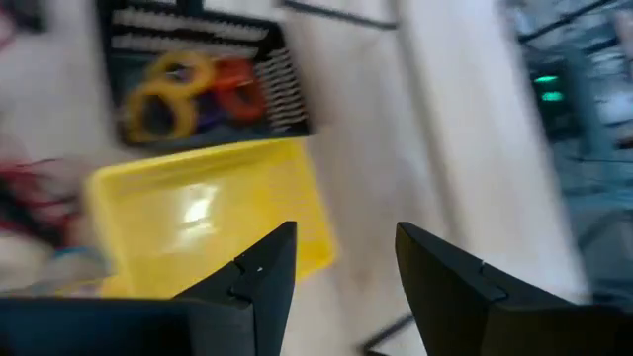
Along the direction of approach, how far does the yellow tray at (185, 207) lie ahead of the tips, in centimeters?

14.3 centimeters

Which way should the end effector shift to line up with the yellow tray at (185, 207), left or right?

left

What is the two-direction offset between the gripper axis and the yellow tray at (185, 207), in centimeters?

11.9 centimeters to the left, 5.9 centimeters down

